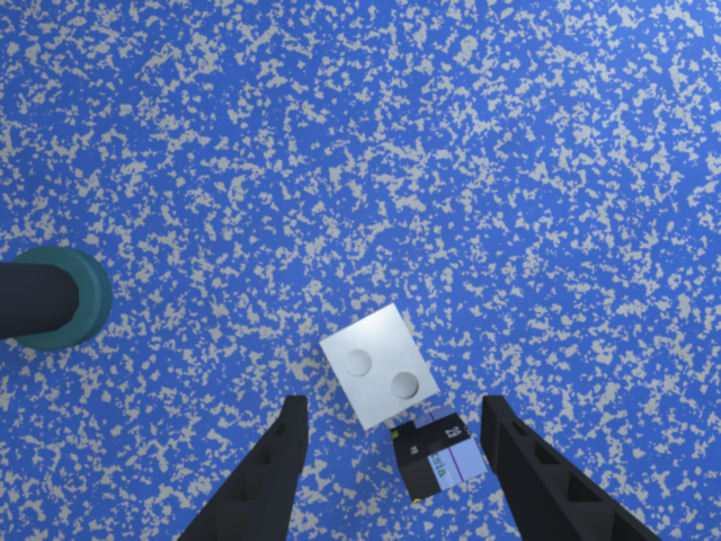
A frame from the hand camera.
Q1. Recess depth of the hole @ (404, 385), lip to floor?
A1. 1 centimetre

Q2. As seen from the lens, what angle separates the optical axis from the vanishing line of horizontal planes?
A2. 88 degrees

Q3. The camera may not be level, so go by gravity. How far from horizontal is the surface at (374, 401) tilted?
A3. 0 degrees

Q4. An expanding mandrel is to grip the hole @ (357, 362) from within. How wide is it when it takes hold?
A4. 2 centimetres

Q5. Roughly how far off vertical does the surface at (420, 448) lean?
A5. 0 degrees

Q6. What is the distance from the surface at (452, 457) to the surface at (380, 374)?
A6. 9 centimetres

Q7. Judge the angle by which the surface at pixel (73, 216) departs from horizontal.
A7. 0 degrees

